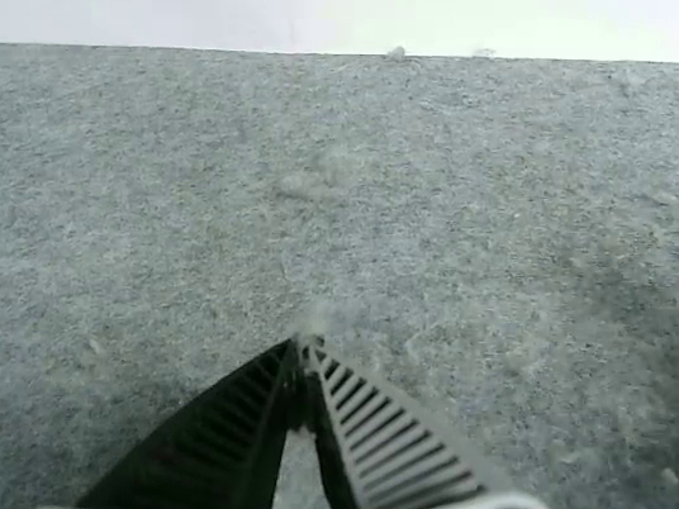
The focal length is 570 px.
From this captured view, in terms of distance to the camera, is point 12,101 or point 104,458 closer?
point 104,458

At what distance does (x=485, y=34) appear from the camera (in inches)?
16.54

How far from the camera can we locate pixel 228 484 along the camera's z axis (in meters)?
0.086

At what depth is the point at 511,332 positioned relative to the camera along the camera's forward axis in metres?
0.244

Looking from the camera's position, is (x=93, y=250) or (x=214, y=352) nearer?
(x=214, y=352)

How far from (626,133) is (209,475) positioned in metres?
0.342

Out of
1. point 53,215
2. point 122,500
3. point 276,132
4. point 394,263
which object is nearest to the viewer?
point 122,500

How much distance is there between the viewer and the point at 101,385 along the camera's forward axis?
234mm

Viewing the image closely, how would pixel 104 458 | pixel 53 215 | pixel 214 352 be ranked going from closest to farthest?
pixel 104 458
pixel 214 352
pixel 53 215

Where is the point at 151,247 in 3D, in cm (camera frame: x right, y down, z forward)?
(-9.6, -0.4, 29.3)

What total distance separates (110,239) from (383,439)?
0.794ft

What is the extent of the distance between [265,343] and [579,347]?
0.131 m

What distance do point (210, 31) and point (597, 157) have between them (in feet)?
0.979

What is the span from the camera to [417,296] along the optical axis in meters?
0.261

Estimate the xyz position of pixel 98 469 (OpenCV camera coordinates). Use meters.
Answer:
(-0.088, 0.079, 0.209)

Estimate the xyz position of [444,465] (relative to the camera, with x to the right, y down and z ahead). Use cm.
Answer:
(1.6, 3.3, 8.8)

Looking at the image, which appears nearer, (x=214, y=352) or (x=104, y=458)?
(x=104, y=458)

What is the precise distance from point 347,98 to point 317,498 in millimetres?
273

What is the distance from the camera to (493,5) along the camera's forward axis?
406 mm

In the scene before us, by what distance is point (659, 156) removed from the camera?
332mm

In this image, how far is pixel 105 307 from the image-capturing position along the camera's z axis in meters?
0.265

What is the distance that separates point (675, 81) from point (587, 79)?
0.058 m

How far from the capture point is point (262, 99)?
0.395 meters
